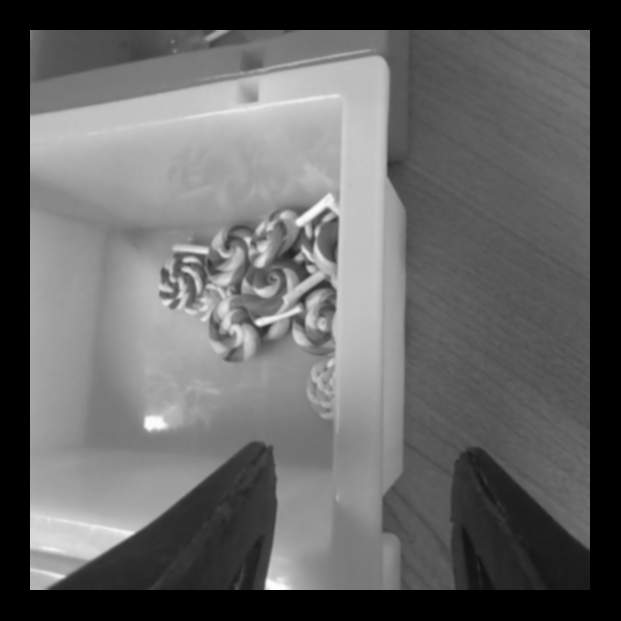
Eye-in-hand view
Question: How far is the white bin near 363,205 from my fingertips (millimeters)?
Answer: 58 millimeters

